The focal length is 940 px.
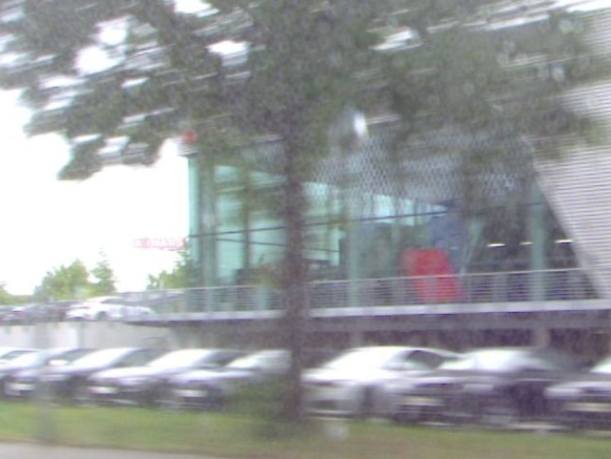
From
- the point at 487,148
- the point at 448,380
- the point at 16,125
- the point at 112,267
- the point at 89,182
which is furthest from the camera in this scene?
the point at 112,267

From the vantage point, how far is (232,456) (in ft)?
37.0

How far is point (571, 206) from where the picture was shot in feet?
98.3

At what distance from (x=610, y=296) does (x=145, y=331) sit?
2768 cm

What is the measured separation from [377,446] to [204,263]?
52.0 meters

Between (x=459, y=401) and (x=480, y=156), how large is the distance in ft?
16.7

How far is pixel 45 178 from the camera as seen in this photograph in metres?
14.2

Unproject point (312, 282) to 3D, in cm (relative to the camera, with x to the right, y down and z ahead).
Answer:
(12, 69, 1275)

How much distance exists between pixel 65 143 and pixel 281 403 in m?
4.64

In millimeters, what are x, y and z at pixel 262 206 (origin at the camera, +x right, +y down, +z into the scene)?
(-491, -267, 12528)

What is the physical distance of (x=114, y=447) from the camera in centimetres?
1275

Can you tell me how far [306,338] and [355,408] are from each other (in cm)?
351

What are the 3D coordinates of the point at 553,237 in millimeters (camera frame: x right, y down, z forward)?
(14122, 261, 52486)

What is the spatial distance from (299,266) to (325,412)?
3.63m

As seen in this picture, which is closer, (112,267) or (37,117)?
(37,117)

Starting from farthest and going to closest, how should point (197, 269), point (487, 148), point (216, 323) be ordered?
point (197, 269), point (216, 323), point (487, 148)

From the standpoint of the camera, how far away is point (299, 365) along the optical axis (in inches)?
492

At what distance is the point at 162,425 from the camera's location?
14.4 meters

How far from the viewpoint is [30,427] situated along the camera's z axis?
14.8 m

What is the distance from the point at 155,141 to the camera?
18.8 m

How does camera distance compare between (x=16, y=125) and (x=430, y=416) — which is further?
(x=16, y=125)

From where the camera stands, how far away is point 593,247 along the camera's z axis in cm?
2928

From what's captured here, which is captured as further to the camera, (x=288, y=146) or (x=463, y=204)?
(x=288, y=146)
